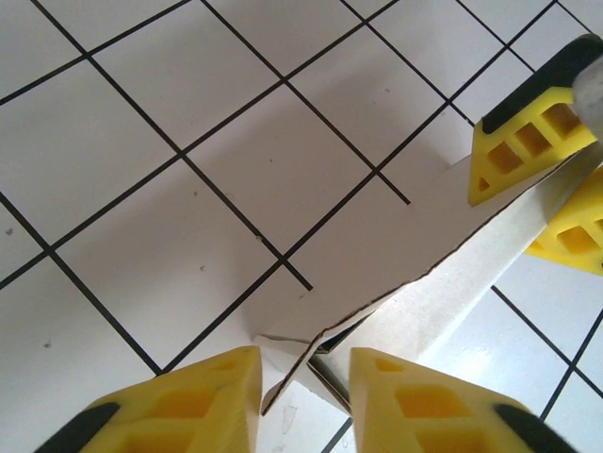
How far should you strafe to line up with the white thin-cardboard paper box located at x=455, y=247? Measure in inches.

1.8in right.

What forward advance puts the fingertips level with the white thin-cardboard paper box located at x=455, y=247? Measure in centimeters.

Roughly 3.0cm.

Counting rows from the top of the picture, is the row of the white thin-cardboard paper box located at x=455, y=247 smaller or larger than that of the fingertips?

Smaller.

